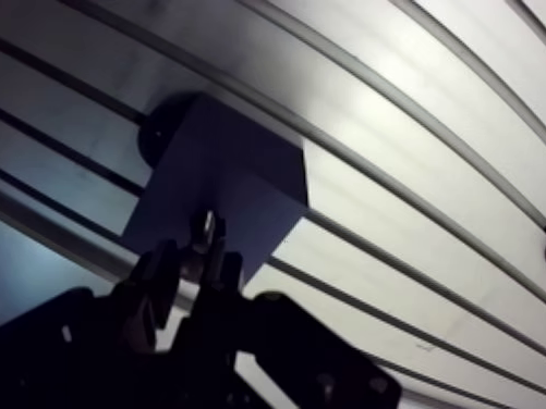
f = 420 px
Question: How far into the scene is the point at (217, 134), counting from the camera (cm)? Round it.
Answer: Approx. 21 cm.

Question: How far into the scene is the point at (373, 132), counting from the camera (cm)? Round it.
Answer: Approx. 26 cm.

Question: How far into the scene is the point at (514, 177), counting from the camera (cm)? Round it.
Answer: Approx. 27 cm.

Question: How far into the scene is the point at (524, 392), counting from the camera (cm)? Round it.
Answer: Approx. 42 cm.

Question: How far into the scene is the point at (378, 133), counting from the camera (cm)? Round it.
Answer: Approx. 26 cm.

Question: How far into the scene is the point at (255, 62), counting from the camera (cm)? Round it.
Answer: Approx. 24 cm.

